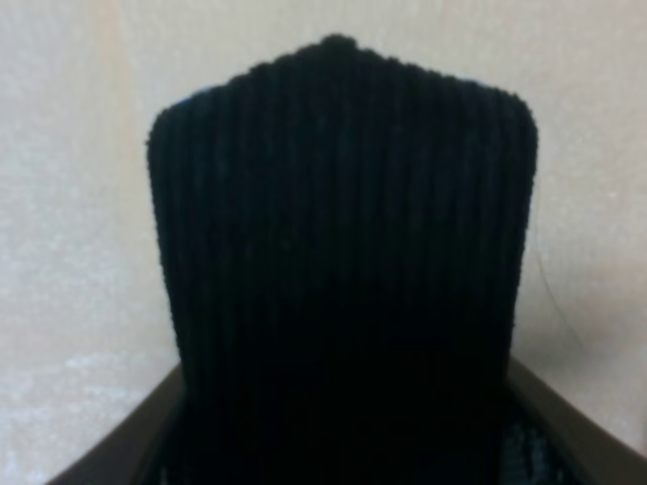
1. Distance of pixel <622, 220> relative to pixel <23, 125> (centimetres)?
approximately 12.5 centimetres
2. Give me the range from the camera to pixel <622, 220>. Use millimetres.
approximately 132 millimetres
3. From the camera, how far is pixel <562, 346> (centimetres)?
approximately 13.9 centimetres
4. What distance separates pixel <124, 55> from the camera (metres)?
approximately 0.122 metres
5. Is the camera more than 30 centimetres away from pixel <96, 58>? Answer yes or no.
no
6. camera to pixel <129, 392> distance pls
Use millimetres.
approximately 139 millimetres
